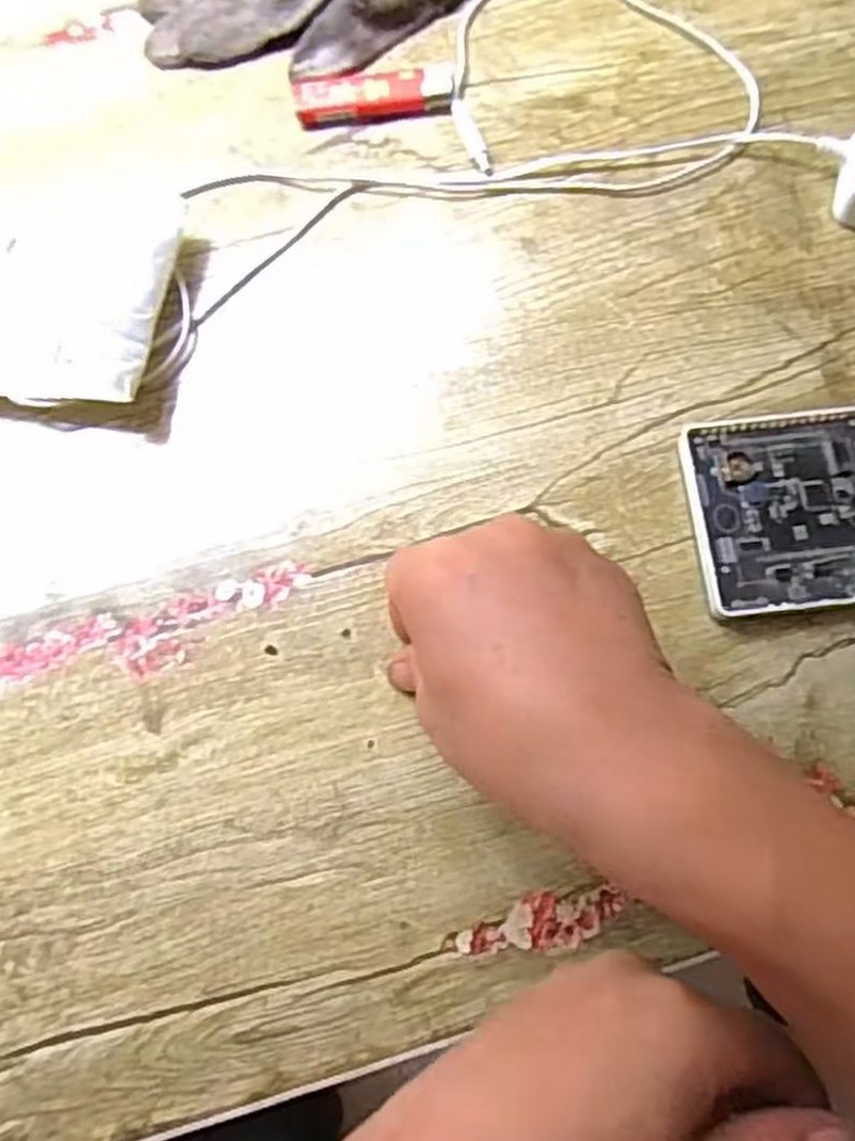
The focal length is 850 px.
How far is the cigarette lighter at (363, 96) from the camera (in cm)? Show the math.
Endpoints: (294, 106), (454, 87)
True size ≈ 8.3 cm
Apparent size = √((454 − 294)² + (106 − 87)²) = 161 px
Depth = focal length × true size / apparent size = 850 × 8.3 / 161 = 43.8 cm
